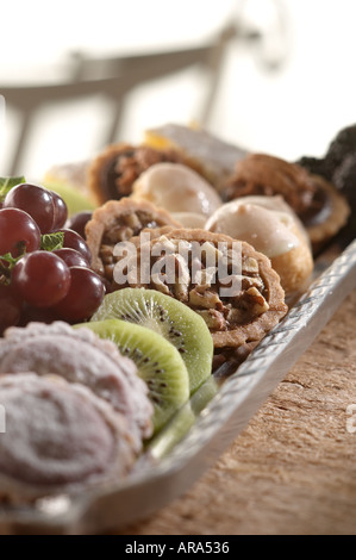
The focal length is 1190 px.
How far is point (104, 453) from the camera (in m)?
0.386
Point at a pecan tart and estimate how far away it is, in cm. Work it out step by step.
Location: (211, 281)
Endpoints: (137, 247), (282, 316)
Span in the image = √((282 − 137)² + (316 − 247)²) = 161 px
True span ≈ 6.8 cm
Depth = focal length × true span ÷ span in the image = 1190 × 6.8 ÷ 161 = 50.3 cm
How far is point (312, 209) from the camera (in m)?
0.677
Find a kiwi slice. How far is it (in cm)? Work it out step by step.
Location: (166, 325)
Endpoints: (116, 291), (212, 358)
Span in the image = √((212 − 116)² + (358 − 291)²) = 117 px
True span ≈ 4.7 cm
Depth = focal length × true span ÷ span in the image = 1190 × 4.7 ÷ 117 = 47.8 cm
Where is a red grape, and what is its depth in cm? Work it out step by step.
Location: (41, 279)
Endpoints: (16, 265), (67, 292)
Span in the image = √((67 − 16)² + (292 − 265)²) = 58 px
True span ≈ 2.2 cm
Depth = focal length × true span ÷ span in the image = 1190 × 2.2 ÷ 58 = 45.1 cm
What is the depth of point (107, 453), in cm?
38.7
